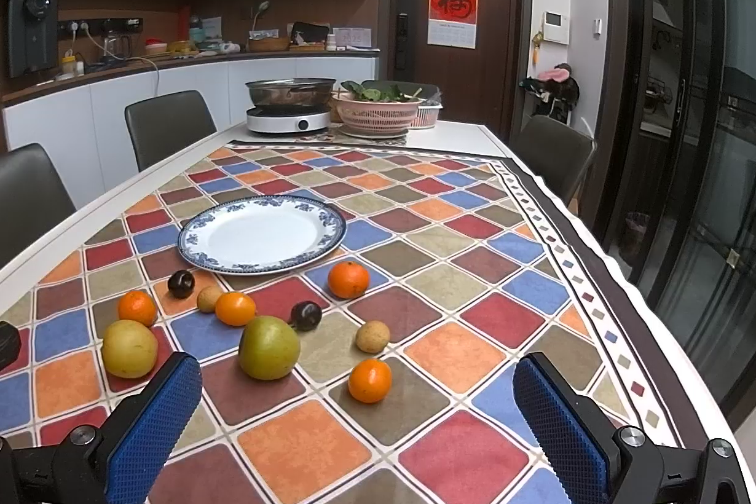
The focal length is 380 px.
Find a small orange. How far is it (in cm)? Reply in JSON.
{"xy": [370, 380], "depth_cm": 25.2}
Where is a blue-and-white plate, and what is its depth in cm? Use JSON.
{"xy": [258, 233], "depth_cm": 48.5}
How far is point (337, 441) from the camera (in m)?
0.23
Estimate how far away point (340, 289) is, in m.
0.36
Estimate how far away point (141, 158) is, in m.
0.92
